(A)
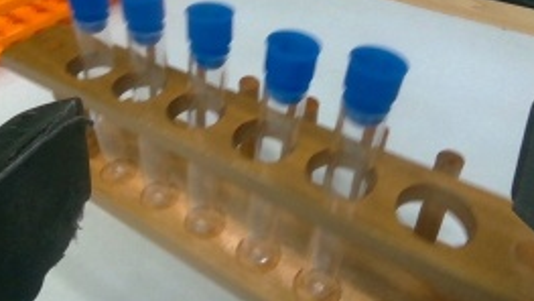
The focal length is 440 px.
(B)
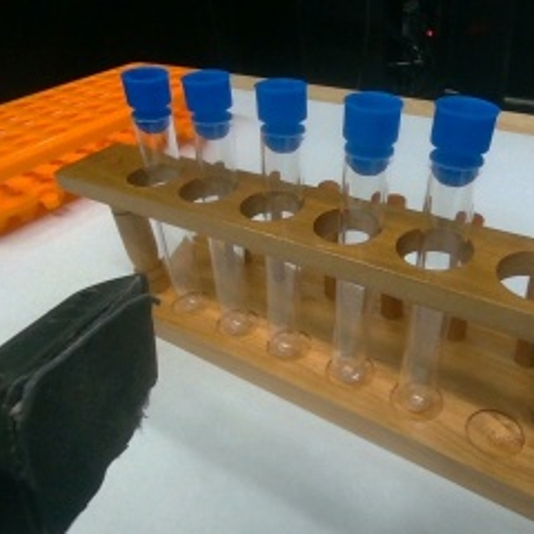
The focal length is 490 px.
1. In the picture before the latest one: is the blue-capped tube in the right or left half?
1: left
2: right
2
